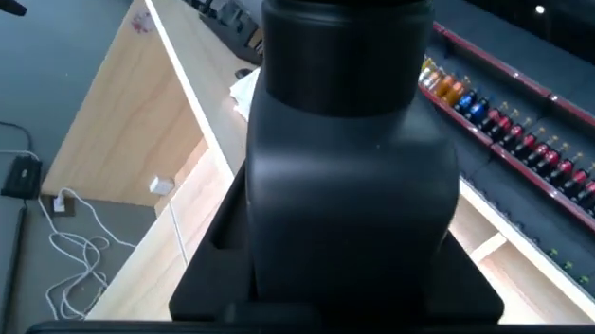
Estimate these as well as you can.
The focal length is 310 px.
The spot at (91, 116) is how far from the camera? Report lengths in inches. Its depth is about 48.3 in.
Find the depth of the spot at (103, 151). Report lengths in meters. It's about 1.343 m away.
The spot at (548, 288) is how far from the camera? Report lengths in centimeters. Maybe 55.2 cm.
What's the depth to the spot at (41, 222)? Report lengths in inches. I'd estimate 49.8 in.
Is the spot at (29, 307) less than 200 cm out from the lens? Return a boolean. True
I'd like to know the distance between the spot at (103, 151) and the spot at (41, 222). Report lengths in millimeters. Roughly 372 mm.
